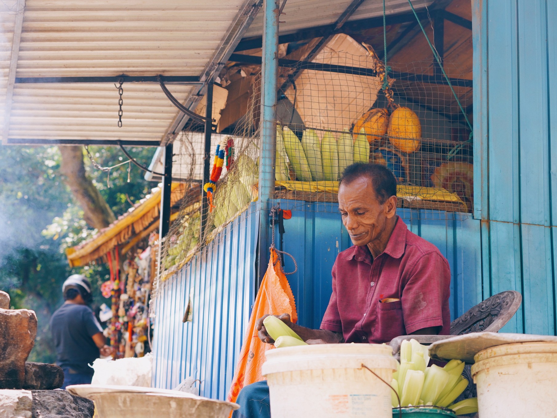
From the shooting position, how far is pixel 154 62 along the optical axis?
5.57 meters

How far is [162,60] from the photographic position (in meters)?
5.53

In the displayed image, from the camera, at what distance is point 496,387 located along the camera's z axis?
2282 mm

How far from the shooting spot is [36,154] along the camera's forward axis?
17029 millimetres

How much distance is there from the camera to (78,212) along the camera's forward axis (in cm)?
1701

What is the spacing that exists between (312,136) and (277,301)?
4.44 feet

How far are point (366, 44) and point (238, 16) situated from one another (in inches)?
56.6

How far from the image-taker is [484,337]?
226 centimetres

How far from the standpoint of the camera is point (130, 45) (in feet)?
17.1

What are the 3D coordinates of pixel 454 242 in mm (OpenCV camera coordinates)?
(1207, 229, 4234)

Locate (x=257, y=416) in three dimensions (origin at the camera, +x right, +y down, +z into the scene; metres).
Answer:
(-0.10, 0.93, 2.75)

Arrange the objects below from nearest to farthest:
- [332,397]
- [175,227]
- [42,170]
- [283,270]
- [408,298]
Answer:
[332,397] < [408,298] < [283,270] < [175,227] < [42,170]

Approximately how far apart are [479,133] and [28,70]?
386 cm

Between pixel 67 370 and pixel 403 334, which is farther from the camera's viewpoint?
pixel 67 370

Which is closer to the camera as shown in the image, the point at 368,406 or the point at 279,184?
the point at 368,406

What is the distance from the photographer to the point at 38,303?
16.2 metres

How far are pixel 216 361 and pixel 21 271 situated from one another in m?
12.9

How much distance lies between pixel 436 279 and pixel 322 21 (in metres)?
3.76

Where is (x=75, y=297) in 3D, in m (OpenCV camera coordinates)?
(-2.83, 1.24, 8.53)

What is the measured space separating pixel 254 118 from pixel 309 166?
52 cm

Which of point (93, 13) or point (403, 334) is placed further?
point (93, 13)

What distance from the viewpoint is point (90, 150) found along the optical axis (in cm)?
1709

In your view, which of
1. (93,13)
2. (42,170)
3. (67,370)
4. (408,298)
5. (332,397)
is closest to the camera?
(332,397)
